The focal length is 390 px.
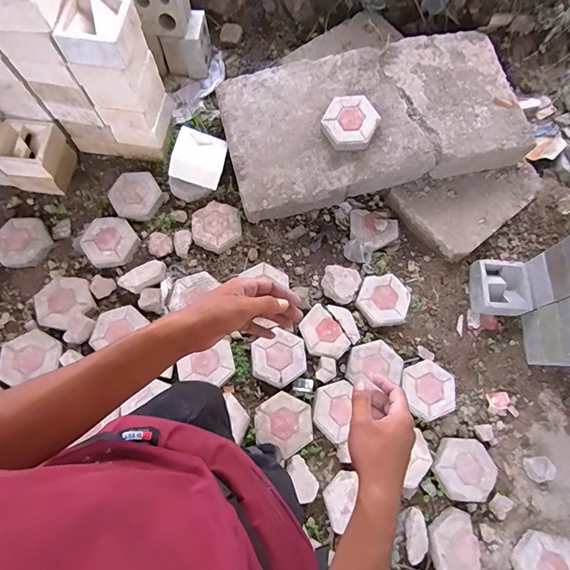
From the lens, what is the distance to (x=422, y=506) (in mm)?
1367

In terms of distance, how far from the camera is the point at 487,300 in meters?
1.531

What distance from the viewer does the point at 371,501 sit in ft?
1.264

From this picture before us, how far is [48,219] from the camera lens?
1.663 metres

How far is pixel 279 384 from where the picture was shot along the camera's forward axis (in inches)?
56.67

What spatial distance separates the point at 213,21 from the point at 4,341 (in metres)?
1.819

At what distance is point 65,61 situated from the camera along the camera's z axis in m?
1.271

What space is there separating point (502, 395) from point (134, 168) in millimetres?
1788

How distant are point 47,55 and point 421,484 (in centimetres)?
190.8

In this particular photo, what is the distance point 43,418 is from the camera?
37.6 cm

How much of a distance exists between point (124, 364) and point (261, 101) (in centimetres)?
148.8

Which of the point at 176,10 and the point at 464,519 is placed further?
the point at 176,10

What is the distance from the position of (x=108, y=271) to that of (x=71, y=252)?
0.183 m

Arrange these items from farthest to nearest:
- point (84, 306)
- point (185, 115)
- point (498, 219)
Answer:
1. point (185, 115)
2. point (498, 219)
3. point (84, 306)

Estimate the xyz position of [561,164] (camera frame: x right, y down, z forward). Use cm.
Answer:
(124.7, -54.5, 177.6)

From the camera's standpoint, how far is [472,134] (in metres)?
1.537

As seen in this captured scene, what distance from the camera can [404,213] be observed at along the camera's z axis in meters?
1.685

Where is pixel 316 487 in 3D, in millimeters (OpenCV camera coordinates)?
(104, 680, 1321)

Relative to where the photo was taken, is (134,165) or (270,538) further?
(134,165)

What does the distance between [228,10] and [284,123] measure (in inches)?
35.72

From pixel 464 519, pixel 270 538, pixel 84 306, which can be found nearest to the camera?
pixel 270 538

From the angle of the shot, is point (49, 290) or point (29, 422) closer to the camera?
point (29, 422)

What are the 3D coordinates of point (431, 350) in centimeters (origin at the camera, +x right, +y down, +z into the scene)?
(58.1, 26.0, 155.7)
